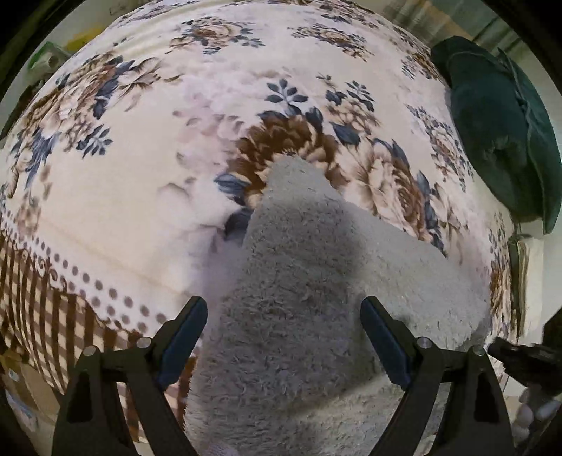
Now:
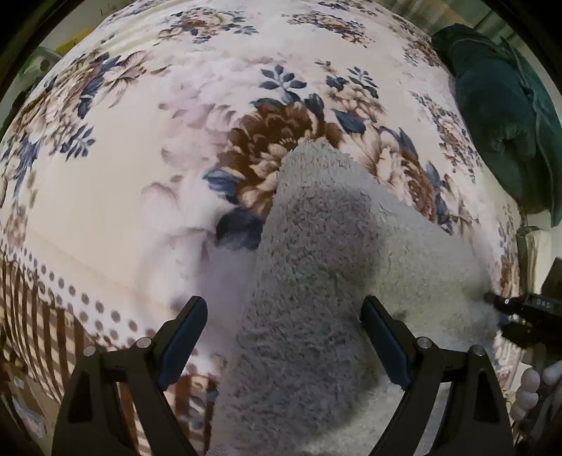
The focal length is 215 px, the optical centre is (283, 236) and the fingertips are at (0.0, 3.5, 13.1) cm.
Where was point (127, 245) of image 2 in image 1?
[143, 237]
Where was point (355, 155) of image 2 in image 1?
[349, 165]
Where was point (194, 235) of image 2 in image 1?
[205, 230]
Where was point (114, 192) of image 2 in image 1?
[131, 189]
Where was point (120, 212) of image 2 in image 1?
[137, 208]
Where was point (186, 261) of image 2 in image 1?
[197, 253]
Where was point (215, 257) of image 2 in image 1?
[224, 250]
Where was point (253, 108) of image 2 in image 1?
[259, 120]
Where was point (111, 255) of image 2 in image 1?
[127, 246]
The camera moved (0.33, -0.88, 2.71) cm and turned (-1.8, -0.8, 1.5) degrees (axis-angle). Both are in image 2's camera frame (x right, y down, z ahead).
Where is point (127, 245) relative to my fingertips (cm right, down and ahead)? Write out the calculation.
Same point in image 1: (143, 237)
Lens distortion: too large to triangulate
Estimated depth ≈ 15.5 cm
Right of the camera ≈ -13.9 cm
Down from the camera ≈ 0.8 cm
From the fingertips = (right, down, depth) - fingertips = (-13.9, 0.8, 15.5) - (0.0, 3.5, 13.1) = (-13.9, -2.7, 2.4) cm
If I closed now, would that point be between the fingertips? no
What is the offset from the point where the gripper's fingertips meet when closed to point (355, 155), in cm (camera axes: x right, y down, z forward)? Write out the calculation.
Same point in image 1: (349, 165)
Lens distortion: small
Without the rotation = (349, 165) rotated by (1.8, 0.8, -1.5) degrees = (351, 155)
Shift in x = 351 - 355 = -4 px, too small to triangulate
Estimated depth ≈ 23.0 cm
Right of the camera ≈ 8.5 cm
Down from the camera ≈ -9.5 cm
From the fingertips = (right, down, depth) - fingertips = (8.5, -9.5, 23.0) - (0.0, 3.5, 13.1) = (8.5, -13.0, 9.9) cm
If I closed now, would that point be between the fingertips? no
